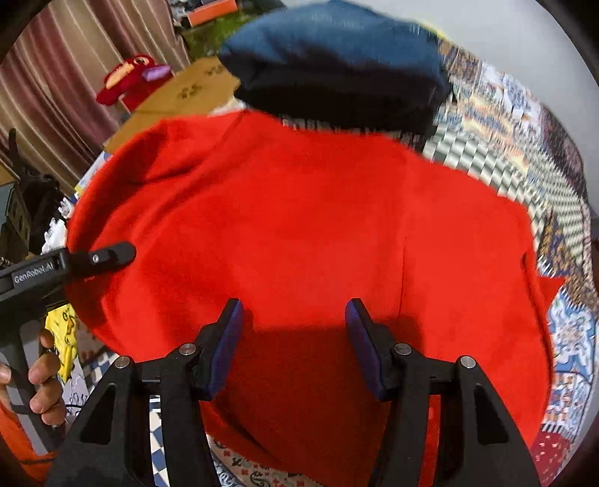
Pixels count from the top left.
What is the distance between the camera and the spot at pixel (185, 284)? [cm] 13.8 cm.
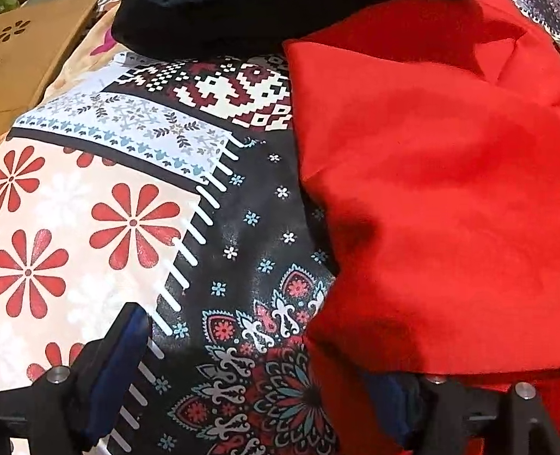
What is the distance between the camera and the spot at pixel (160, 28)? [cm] 17.8 cm.
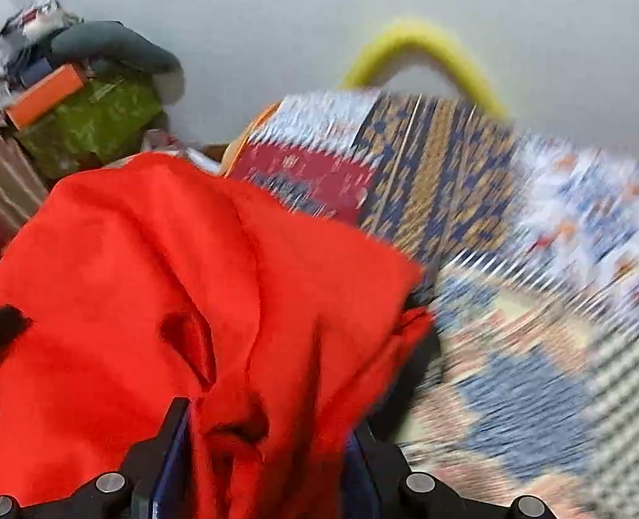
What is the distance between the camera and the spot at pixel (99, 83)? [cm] 108.2 cm.
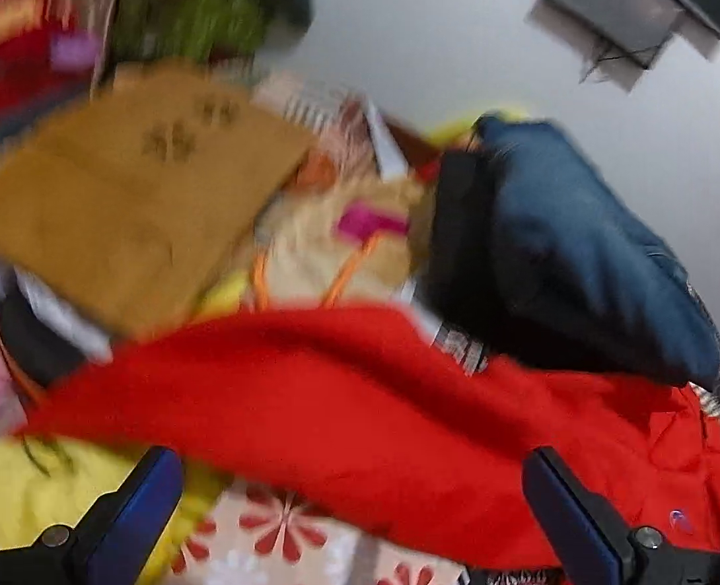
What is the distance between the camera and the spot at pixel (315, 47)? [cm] 129.5 cm.
